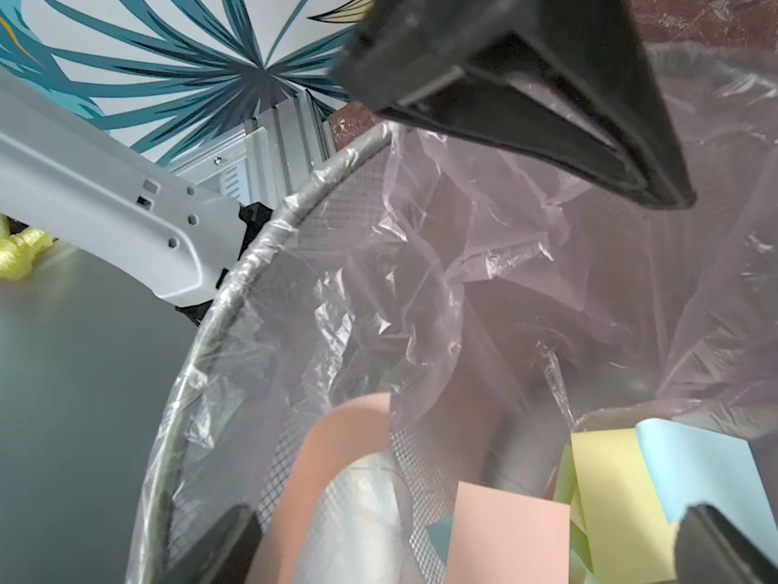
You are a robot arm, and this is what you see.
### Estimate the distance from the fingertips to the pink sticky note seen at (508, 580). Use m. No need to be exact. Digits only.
0.15

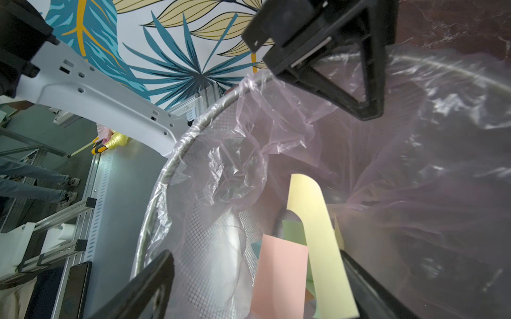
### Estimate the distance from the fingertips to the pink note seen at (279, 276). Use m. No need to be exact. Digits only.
0.12

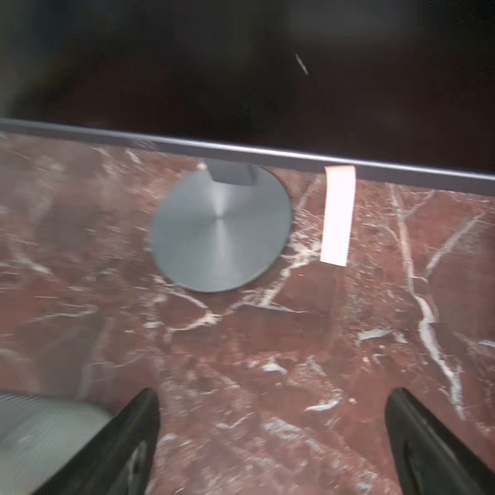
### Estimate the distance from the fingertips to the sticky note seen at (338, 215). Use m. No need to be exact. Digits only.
0.14

